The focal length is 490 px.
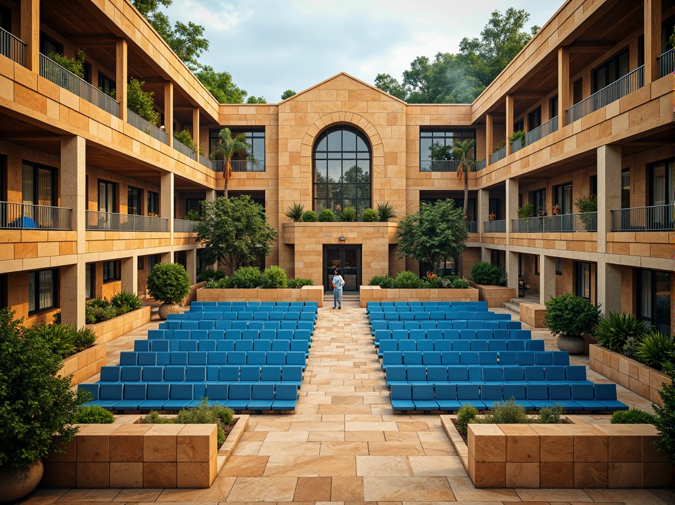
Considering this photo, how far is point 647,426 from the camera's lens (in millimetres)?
8117

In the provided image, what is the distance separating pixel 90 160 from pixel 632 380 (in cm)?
2271

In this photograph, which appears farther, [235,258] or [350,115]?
[350,115]

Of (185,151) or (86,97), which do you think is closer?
(86,97)

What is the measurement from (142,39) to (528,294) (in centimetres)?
2596

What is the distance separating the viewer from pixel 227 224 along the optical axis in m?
29.1

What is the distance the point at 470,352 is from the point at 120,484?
9297 mm

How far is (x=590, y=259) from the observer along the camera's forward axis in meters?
18.8

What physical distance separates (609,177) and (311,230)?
19031 mm

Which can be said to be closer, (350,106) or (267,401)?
(267,401)

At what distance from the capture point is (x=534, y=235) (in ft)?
81.7

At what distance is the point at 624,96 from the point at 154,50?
20.1 meters

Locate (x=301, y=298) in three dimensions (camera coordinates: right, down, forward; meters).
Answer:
(-1.99, 2.53, 27.06)

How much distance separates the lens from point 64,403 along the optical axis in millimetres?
7691

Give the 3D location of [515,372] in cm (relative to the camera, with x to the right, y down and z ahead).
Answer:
(451, 306, 1242)

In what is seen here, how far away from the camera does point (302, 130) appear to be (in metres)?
36.2

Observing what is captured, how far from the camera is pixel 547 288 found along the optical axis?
24.0 m

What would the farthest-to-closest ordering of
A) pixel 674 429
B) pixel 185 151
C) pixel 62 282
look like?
1. pixel 185 151
2. pixel 62 282
3. pixel 674 429

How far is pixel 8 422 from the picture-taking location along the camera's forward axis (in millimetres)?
6906

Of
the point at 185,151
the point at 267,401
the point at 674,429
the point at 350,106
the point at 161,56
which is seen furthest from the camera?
the point at 350,106

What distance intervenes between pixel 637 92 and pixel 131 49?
65.9 ft

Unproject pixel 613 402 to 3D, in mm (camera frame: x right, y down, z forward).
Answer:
(6267, 3404, 11086)

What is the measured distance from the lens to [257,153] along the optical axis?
1497 inches
